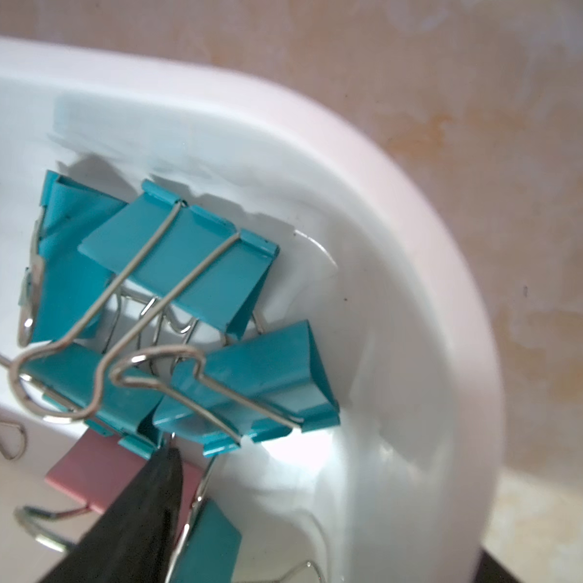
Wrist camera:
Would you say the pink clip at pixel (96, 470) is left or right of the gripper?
Left
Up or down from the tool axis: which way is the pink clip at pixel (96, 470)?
Down
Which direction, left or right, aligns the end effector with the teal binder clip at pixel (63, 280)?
Left
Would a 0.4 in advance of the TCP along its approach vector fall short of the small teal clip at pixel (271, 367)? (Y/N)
Y
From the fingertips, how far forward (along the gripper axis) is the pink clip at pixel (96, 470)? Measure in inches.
0.7 in
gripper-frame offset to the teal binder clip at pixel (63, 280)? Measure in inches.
Left 2.9 in; up 1.5 in; forward 1.7 in
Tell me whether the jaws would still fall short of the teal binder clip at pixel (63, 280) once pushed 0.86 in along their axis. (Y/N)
Y
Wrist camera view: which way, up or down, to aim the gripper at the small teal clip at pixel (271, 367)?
Up
